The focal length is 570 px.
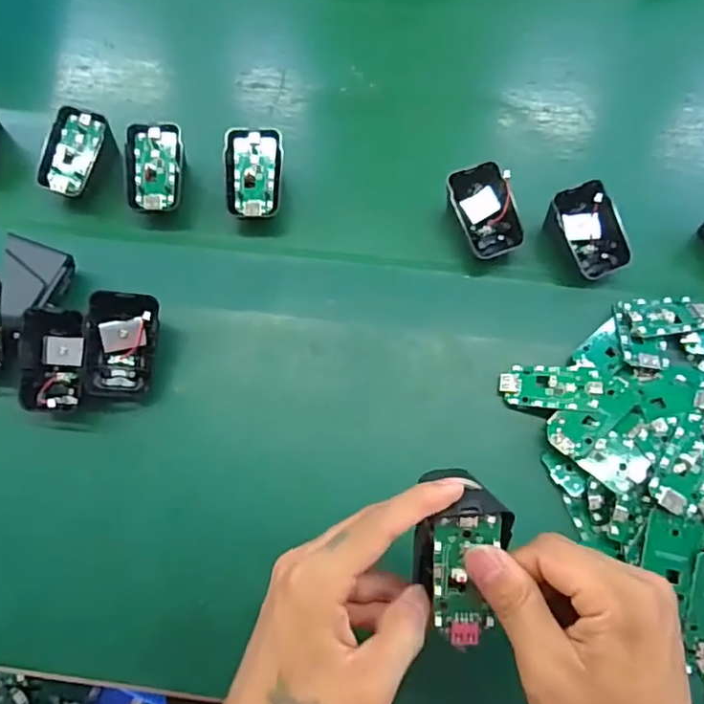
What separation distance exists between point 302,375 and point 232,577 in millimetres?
139

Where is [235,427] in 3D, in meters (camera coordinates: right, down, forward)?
(-0.079, 0.051, 0.391)

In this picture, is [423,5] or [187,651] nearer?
[187,651]

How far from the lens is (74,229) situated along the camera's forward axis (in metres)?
0.474

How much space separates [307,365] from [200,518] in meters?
0.124

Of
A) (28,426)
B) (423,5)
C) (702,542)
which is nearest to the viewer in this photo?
(702,542)

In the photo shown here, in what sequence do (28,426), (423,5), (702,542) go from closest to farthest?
(702,542), (28,426), (423,5)

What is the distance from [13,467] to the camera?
385mm

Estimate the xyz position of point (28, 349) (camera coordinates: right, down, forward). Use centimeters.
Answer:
(-21.8, -0.2, 38.9)

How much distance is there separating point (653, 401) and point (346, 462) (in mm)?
209

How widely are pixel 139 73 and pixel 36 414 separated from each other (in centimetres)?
33.0

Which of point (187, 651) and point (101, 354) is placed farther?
point (101, 354)

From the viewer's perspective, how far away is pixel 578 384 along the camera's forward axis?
0.380 metres

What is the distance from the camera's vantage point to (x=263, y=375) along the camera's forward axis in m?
0.403

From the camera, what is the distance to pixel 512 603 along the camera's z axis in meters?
0.249

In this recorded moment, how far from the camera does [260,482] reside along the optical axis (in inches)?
14.98

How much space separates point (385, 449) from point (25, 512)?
0.242 metres

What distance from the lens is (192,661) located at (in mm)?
339

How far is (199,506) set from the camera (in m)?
0.376

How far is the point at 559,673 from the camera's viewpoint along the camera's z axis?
0.755 ft

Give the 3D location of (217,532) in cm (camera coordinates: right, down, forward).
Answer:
(-8.6, 11.6, 36.8)

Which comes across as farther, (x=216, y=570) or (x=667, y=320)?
(x=667, y=320)

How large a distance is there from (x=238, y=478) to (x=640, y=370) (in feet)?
0.914
